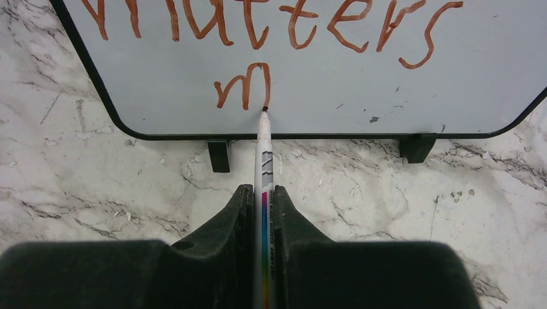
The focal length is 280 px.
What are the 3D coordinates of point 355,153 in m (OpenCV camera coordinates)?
(0.069, -0.004, 0.241)

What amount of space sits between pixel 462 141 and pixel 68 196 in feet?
1.105

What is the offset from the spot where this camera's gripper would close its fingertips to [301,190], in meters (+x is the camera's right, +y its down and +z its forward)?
(0.027, 0.008, 0.084)

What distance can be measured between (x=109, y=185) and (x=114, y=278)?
0.713 feet

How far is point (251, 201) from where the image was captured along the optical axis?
121 mm

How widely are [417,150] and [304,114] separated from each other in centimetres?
9.8

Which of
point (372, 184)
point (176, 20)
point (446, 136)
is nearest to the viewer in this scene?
point (176, 20)

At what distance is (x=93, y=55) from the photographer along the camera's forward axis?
0.153m

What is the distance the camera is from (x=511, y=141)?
258mm

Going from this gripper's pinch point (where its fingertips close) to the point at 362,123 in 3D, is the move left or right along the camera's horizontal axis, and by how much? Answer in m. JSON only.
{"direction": "right", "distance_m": 0.068}

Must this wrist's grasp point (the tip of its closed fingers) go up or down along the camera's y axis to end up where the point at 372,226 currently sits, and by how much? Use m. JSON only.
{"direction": "down", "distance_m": 0.040}

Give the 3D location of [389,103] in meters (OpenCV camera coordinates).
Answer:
(0.078, -0.037, 0.189)

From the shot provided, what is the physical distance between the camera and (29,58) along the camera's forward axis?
218 millimetres

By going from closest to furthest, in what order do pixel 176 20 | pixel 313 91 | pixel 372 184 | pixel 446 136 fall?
pixel 176 20 → pixel 313 91 → pixel 446 136 → pixel 372 184

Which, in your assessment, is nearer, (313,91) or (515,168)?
(313,91)

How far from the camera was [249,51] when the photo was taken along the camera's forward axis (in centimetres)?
15.5

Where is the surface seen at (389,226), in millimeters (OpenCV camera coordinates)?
(99, 60, 239)

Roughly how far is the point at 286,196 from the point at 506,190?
24.8cm

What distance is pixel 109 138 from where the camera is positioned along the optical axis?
220mm

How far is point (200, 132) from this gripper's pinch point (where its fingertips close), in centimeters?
7.9

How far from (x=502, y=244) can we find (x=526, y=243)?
25mm

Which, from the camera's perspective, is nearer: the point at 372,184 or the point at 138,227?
the point at 138,227

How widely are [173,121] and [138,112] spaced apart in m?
0.023

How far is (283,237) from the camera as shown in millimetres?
78

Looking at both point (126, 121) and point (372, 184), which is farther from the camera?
point (372, 184)

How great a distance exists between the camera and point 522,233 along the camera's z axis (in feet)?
0.826

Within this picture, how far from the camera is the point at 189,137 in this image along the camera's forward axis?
202mm
